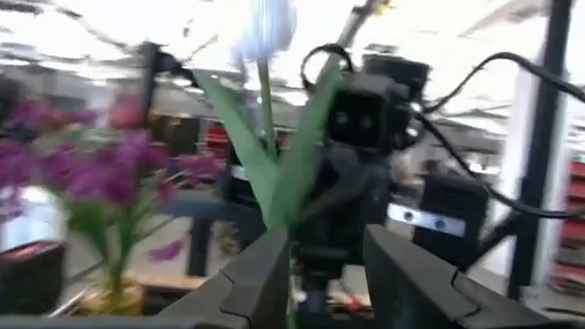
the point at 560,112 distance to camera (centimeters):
63.6
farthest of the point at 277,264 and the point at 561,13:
point at 561,13
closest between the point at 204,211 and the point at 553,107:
point at 553,107
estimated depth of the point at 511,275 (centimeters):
64.6
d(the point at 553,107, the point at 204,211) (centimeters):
78.3
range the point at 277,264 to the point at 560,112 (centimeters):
73.3
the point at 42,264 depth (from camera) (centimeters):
208.8
